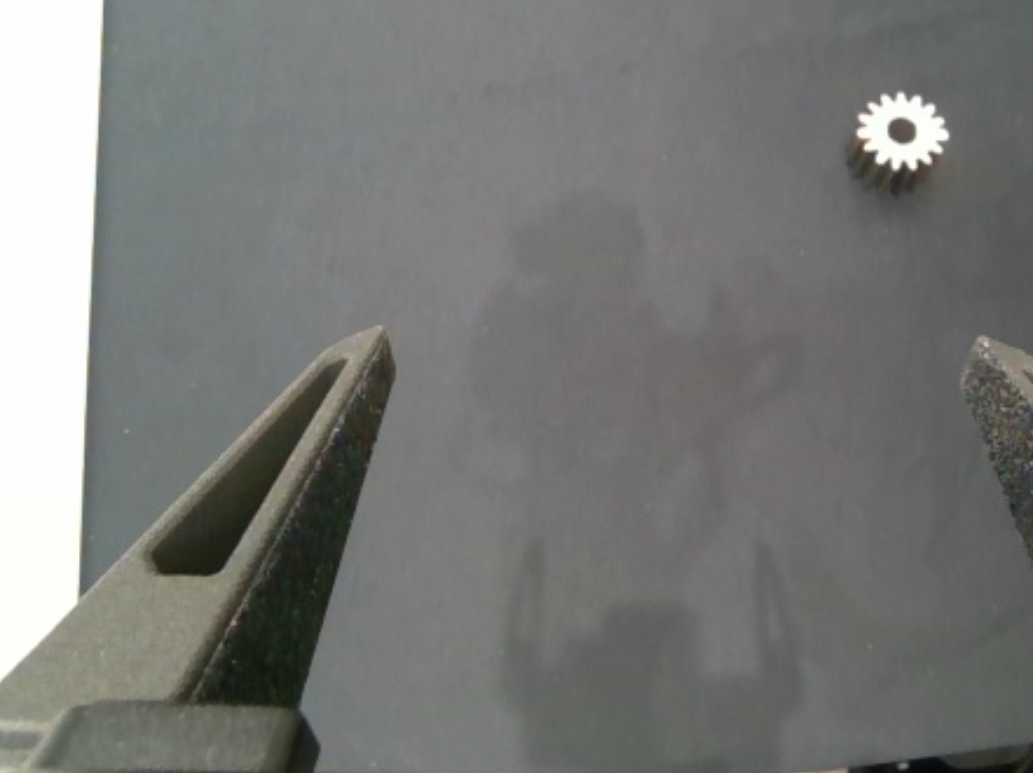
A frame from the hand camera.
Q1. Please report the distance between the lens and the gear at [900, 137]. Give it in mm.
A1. 375

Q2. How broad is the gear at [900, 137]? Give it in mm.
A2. 39

